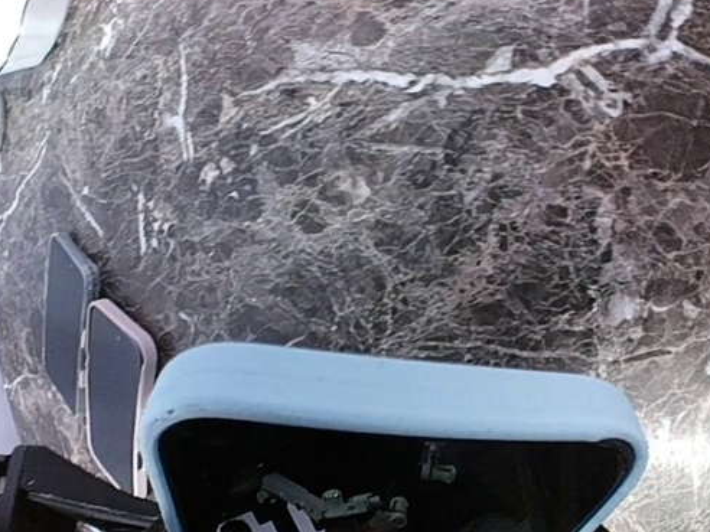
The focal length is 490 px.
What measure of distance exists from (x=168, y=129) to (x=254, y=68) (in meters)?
0.072

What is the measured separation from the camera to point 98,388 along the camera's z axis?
32.4cm

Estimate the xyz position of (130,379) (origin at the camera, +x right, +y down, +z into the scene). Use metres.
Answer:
(-0.147, 0.073, 0.293)

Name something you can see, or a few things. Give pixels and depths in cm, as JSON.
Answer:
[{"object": "pale blue phone case", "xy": [384, 395], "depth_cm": 5.8}]

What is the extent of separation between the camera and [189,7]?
24.6 centimetres

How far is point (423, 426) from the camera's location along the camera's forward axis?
0.184 ft

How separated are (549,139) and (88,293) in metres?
0.307

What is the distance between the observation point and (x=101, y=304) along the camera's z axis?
306 mm

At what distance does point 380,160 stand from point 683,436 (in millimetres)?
154

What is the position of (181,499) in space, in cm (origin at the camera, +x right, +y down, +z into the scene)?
(-2.7, 3.5, 6.6)

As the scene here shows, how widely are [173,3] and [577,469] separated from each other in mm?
301

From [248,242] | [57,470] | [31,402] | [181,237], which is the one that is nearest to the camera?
[57,470]

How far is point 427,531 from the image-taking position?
0.079 m

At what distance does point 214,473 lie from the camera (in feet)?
0.222

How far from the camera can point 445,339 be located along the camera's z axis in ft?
0.611

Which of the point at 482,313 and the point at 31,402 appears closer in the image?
the point at 482,313

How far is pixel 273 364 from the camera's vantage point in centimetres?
6.1

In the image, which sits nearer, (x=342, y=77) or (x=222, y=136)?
(x=342, y=77)
